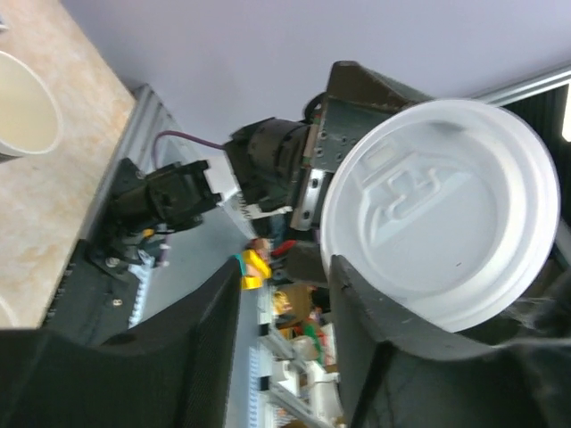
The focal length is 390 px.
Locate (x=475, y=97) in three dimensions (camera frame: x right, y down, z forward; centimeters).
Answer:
(39.7, -24.4, 80.3)

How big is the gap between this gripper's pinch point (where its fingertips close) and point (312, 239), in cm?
9.3

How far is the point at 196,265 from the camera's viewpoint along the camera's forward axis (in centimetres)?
72.8

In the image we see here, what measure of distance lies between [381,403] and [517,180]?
12.1 centimetres

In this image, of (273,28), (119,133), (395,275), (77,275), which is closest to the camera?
(395,275)

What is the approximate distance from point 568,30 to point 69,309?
935 mm

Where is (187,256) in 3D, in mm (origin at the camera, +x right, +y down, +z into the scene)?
(-180, 78, 709)

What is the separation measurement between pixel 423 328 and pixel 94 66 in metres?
0.682

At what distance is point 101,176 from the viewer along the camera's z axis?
21.81 inches

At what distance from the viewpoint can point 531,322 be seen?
0.422 m

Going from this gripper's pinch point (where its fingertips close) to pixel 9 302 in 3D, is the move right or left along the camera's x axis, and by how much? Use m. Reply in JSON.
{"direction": "left", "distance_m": 0.270}

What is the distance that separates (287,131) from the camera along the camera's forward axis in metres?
0.301

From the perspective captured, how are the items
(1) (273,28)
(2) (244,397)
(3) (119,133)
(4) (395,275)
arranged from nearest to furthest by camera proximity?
(4) (395,275)
(3) (119,133)
(1) (273,28)
(2) (244,397)

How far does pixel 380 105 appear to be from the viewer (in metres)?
0.187

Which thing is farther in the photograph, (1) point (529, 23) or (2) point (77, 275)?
(1) point (529, 23)

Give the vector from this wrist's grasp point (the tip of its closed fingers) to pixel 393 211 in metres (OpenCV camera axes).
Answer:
(0.046, -0.020, 0.013)

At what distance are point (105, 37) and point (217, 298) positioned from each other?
73.6 centimetres

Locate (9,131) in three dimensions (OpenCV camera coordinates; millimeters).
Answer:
(-245, -73, 338)

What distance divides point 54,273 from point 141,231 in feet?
0.475

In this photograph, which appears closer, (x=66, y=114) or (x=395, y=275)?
(x=395, y=275)

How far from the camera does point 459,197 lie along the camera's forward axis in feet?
0.521

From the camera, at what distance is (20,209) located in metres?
0.413

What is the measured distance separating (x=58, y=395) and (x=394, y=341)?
0.053m

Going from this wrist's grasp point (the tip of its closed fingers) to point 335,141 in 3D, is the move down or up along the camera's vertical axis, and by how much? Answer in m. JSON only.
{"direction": "up", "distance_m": 0.061}

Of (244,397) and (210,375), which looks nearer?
(210,375)

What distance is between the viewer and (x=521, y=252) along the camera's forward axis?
15.1 centimetres

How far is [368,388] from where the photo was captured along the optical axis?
74 mm
